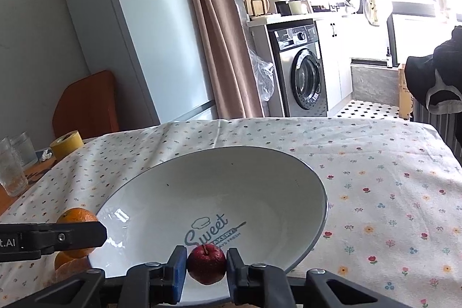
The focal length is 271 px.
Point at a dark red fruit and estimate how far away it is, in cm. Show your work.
Location: (206, 263)
Opposite edges: (206, 243), (206, 285)
Apparent span = 285 − 243 = 42 px
Actual span ≈ 2.0 cm
Depth = focal length × actual span / apparent span = 271 × 2.0 / 42 = 12.9 cm
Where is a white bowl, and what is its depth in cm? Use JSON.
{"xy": [272, 181], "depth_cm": 25.7}
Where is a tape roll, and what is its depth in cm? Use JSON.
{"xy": [65, 142], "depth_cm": 55.3}
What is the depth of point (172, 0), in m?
0.94
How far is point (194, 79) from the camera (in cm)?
113.7
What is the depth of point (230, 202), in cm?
27.0
